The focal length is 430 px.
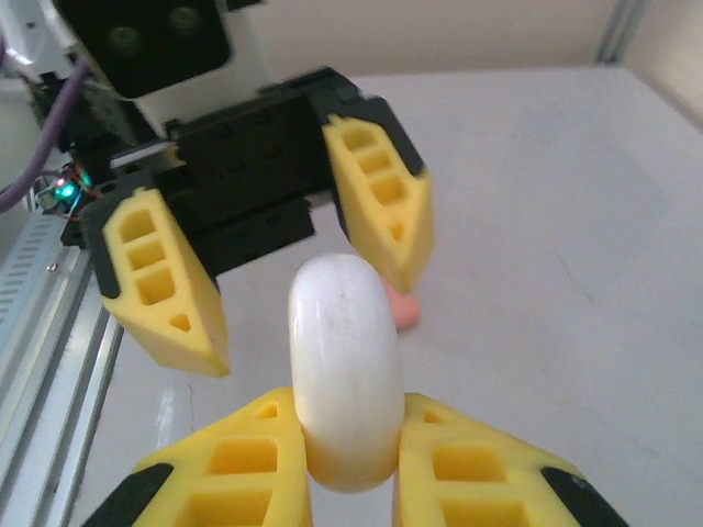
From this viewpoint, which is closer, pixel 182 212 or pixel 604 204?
pixel 182 212

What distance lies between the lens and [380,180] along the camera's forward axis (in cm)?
14.2

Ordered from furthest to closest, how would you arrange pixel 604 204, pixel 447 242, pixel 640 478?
1. pixel 604 204
2. pixel 447 242
3. pixel 640 478

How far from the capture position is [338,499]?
28.1cm

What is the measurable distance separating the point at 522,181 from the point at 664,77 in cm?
38.1

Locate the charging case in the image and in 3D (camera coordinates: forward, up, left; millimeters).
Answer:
(347, 373), at (70, -18, 0)

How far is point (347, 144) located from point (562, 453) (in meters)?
0.28

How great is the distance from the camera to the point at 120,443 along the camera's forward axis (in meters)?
0.31

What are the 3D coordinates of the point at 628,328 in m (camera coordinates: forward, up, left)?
(0.371, -0.057, -0.243)

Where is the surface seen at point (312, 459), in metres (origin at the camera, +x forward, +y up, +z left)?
(0.065, -0.030, 0.006)

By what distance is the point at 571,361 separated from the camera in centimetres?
35.1

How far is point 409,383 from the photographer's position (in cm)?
33.8

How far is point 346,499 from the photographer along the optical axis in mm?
284

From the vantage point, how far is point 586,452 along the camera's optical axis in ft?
0.99

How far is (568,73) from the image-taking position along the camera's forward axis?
0.69 meters

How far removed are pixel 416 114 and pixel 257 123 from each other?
19.06 inches

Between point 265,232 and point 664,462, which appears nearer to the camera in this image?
point 265,232

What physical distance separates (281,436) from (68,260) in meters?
0.44
